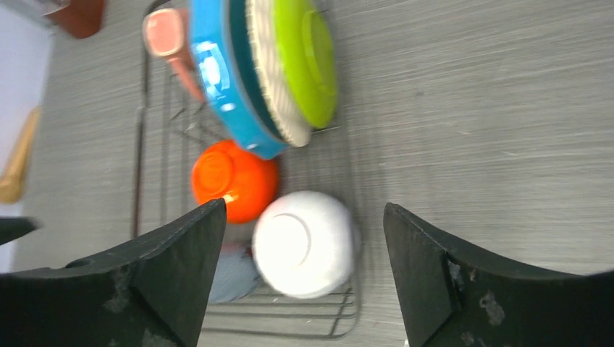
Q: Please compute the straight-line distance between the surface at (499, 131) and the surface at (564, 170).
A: 0.069 m.
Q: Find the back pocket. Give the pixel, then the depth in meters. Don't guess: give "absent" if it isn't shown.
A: absent
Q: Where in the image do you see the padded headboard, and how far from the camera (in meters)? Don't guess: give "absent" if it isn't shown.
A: absent
